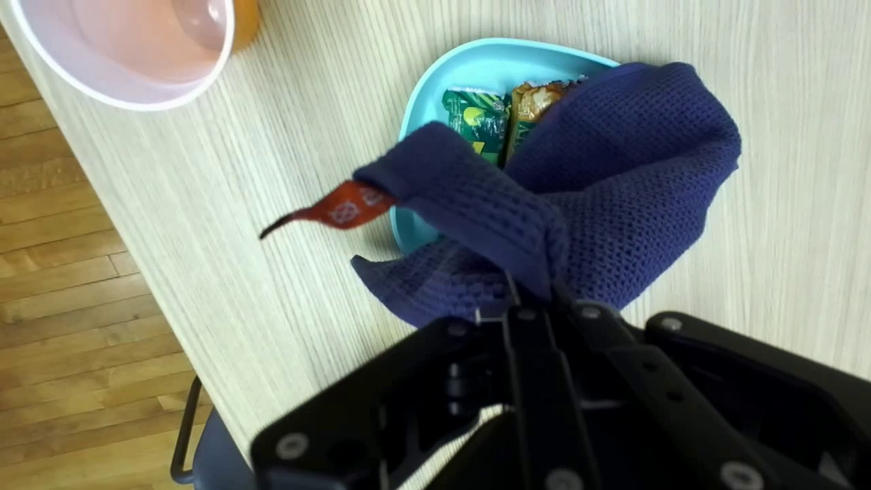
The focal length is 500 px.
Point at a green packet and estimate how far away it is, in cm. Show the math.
Location: (476, 106)
Edges: (448, 120), (505, 130)
Size in the image = sqrt((505 - 448)^2 + (130 - 120)^2) = 58 px
True size: about 4.0 cm
Distance = focal length * true size / size in the image = 500 * 4.0 / 58 = 34.5 cm
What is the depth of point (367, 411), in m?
0.093
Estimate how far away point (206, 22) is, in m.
0.328
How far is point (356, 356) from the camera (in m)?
0.445
